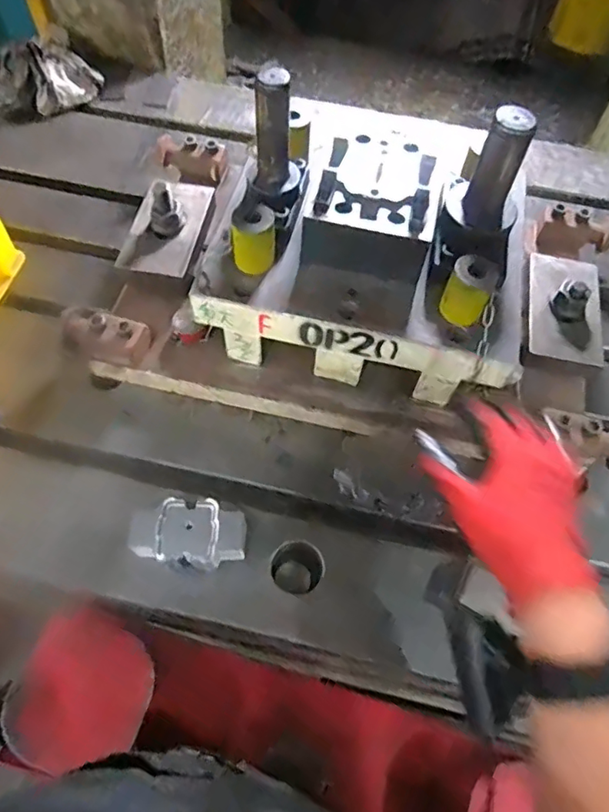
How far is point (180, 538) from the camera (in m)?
0.50
